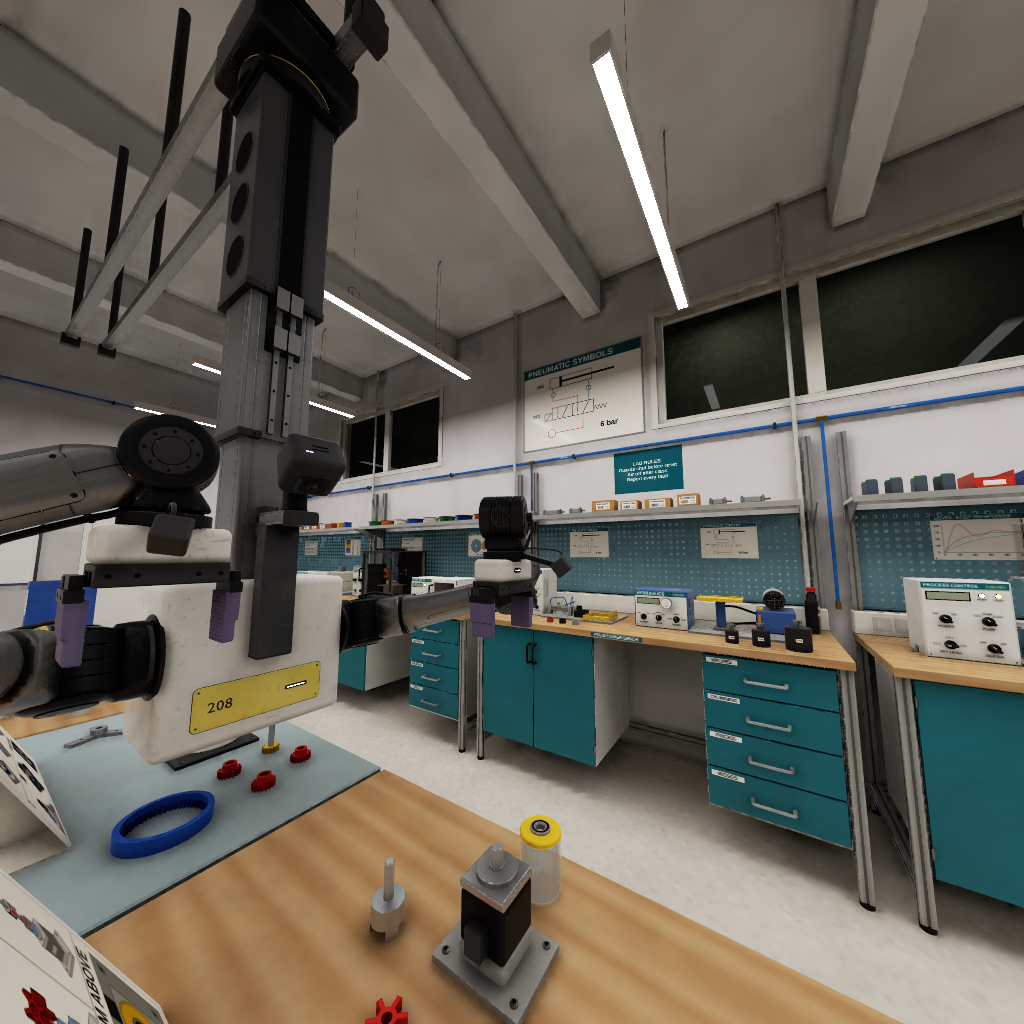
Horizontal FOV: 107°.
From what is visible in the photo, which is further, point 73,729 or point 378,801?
point 73,729

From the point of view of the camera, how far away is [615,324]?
2842 millimetres

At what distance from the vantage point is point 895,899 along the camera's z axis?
1.37m

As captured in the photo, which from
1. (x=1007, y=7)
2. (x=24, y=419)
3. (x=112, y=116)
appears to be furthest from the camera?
(x=24, y=419)

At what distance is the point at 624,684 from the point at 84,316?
11.603ft

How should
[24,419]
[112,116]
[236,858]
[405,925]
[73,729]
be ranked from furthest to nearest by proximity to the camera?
[24,419]
[112,116]
[73,729]
[236,858]
[405,925]

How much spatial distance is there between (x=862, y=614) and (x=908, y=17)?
2332 millimetres

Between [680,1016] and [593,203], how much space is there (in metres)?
3.08

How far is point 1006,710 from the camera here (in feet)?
3.94

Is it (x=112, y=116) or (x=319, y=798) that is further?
(x=112, y=116)

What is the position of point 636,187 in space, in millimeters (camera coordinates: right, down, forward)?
(462, -1205, 1400)

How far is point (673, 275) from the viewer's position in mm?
1841

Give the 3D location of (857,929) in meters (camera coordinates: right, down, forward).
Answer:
(1.153, 1.393, 1.258)

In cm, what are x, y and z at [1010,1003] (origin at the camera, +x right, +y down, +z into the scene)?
(139.1, 137.1, 105.1)

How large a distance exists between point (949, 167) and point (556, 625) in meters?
3.10

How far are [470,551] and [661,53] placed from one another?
309.3 centimetres

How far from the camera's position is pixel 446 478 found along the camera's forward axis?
366.9 centimetres

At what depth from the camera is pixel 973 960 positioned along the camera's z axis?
1162 millimetres

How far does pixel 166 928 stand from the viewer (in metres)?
0.45

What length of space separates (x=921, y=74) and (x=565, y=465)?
2476 mm

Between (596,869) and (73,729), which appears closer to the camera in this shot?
(73,729)

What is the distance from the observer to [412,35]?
1361 mm

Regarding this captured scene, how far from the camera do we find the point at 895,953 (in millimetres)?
1182
